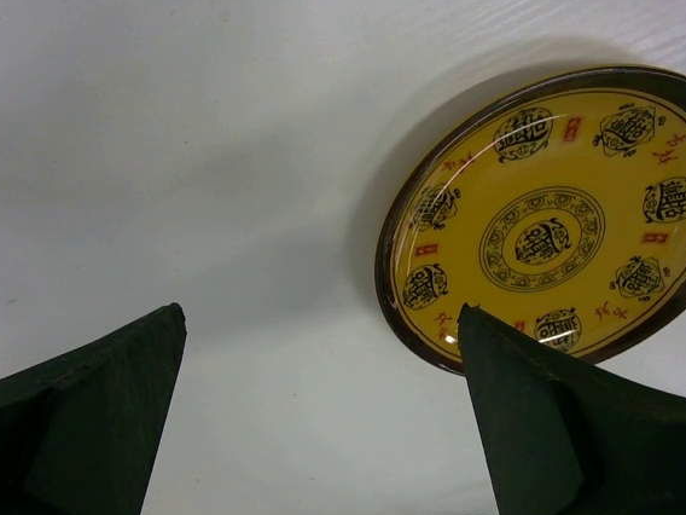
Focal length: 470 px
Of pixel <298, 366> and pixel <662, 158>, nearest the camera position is pixel <662, 158>.
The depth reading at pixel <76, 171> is 17.7 centimetres.
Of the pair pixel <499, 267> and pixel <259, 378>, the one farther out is pixel <259, 378>.
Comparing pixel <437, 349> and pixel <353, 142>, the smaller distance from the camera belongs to pixel <353, 142>.
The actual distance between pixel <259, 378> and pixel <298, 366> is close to 2.3 centimetres.
